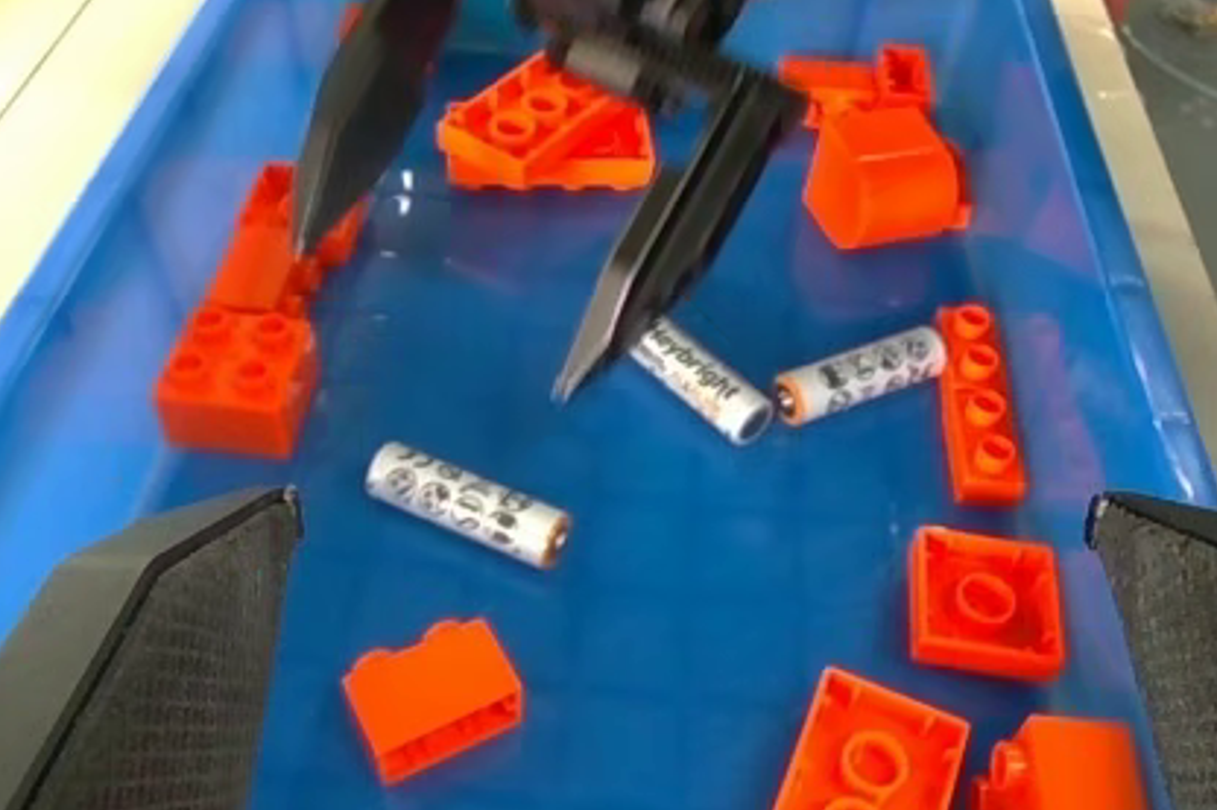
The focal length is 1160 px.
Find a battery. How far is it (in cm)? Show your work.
Pixel: (419, 481)
Edge pixels: (373, 463), (564, 545)
Apparent size = sqrt((564 - 373)^2 + (545 - 463)^2) = 208 px
True size ≈ 4.6 cm
Depth = focal length * true size / apparent size = 1160 * 4.6 / 208 = 25.7 cm
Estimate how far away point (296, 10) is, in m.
0.336
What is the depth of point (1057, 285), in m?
0.269
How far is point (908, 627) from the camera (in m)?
0.247
